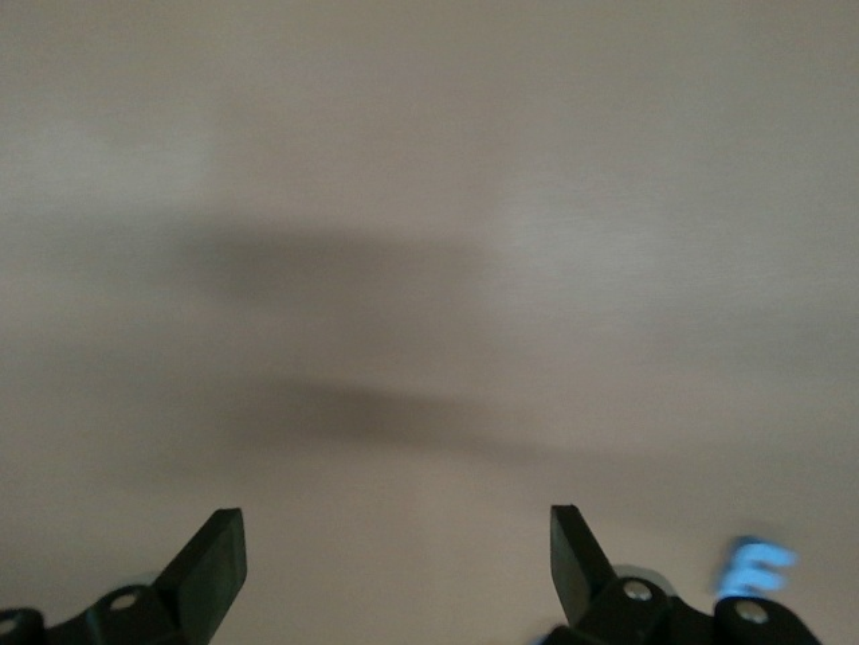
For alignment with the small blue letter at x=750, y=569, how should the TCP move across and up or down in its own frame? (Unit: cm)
Move 17.7 cm right and 7.9 cm down.
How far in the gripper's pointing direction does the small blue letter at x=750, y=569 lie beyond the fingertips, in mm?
It's 93 mm.
